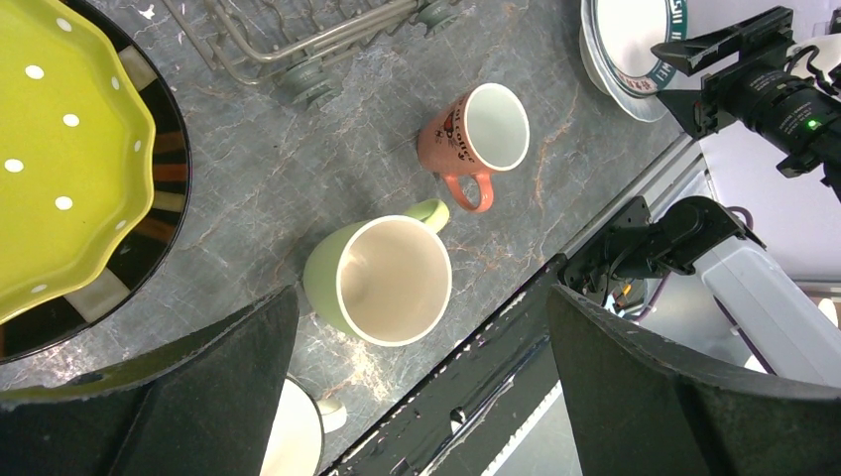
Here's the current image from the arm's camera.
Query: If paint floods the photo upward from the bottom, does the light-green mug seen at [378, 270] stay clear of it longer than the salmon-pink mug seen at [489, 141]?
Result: no
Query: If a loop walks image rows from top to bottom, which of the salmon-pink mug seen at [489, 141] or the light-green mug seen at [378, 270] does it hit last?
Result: the light-green mug
